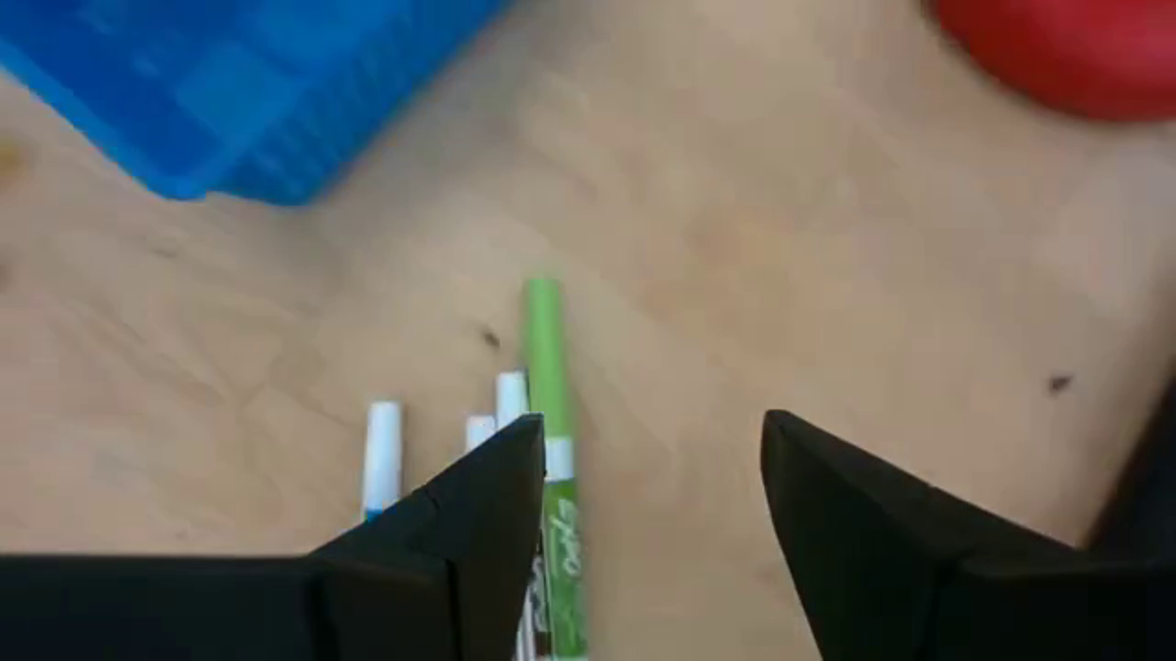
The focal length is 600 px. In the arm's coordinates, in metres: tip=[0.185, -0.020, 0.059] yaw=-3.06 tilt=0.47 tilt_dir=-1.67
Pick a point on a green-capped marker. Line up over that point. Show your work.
Green-capped marker: at (546, 393)
Spot straight below the gripper: (603, 420)
Offset right in the image ≈ -0.017 m
Offset up in the image ≈ 0.007 m
Image right, in the arm's axes = (cos(yaw), sin(yaw)) = (cos(-3.06), sin(-3.06)) = (-0.997, -0.082)
Image up, in the arm's axes = (-sin(yaw), cos(yaw)) = (0.082, -0.997)
Move = offset right × image right + offset up × image up = -0.017 × (-0.997, -0.082) + 0.007 × (0.082, -0.997) = (0.018, -0.006) m
Goal = tip + move = (0.185, -0.020) + (0.018, -0.006) = (0.203, -0.026) m
Distance to move = √(0.018² + (-0.006)²) = 0.019 m
Lined up before moving (within 0.02 m)? 0.019 < 0.02, so yes
